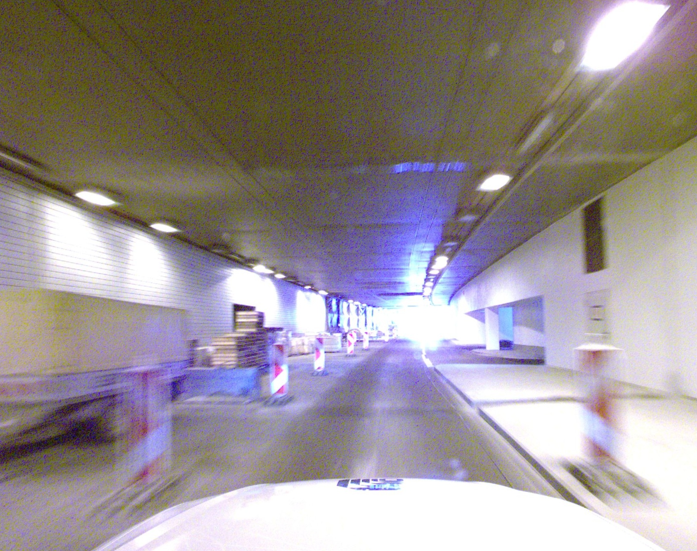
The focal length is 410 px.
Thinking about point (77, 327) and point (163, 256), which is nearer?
point (77, 327)

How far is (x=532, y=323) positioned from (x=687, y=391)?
43.3 ft

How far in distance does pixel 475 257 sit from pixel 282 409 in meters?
12.7

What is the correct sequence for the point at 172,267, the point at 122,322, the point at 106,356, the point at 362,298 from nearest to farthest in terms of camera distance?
the point at 106,356 → the point at 122,322 → the point at 172,267 → the point at 362,298

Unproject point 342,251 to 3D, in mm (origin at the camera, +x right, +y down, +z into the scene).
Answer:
(-213, -864, 16110)

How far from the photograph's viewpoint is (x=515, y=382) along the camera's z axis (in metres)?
8.85

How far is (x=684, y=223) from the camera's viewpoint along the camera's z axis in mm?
6675

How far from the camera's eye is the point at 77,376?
460 centimetres

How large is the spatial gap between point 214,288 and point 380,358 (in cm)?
799

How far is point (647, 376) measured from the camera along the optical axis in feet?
24.6

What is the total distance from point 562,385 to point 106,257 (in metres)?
10.9

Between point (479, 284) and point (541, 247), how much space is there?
35.3 feet

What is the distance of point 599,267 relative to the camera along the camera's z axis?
938 centimetres

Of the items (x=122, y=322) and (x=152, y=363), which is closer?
(x=122, y=322)

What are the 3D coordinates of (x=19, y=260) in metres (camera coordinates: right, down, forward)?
(-6.02, -0.24, 7.78)

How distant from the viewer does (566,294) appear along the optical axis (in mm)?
11141

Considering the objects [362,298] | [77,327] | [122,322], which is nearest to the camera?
[77,327]

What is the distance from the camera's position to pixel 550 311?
12204 mm

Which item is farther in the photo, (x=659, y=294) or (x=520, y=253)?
(x=520, y=253)

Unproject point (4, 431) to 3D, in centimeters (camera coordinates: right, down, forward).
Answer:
(-458, 207, 541)

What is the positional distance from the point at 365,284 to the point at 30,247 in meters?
21.7

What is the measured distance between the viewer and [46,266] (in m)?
8.36

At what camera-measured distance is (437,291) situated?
116 feet
